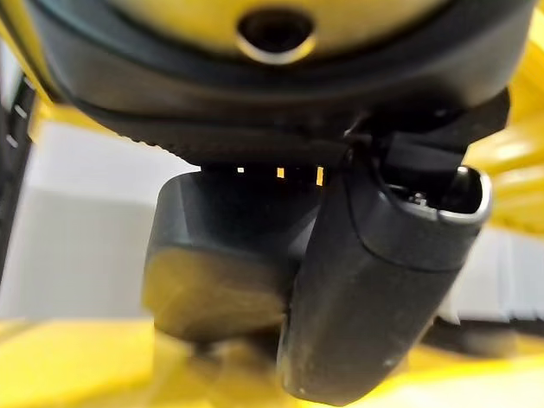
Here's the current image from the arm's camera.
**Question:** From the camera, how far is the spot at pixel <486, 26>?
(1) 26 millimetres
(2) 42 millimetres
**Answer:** (2)

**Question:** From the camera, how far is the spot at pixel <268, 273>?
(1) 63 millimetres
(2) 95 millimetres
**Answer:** (2)

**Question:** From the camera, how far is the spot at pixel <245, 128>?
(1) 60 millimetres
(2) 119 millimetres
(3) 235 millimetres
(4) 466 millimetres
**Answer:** (1)

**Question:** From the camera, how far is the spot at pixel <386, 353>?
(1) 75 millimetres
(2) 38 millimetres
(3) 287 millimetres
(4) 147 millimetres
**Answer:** (1)

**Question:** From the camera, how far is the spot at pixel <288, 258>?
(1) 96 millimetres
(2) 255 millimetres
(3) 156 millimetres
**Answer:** (1)

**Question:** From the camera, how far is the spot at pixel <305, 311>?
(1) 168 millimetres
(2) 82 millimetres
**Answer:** (2)

